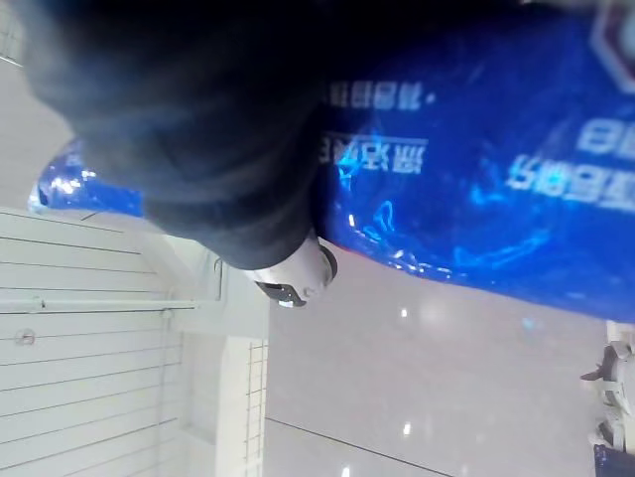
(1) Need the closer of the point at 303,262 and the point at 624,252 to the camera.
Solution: point at 624,252
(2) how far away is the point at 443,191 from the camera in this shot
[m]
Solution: 0.072
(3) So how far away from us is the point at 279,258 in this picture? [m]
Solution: 0.092
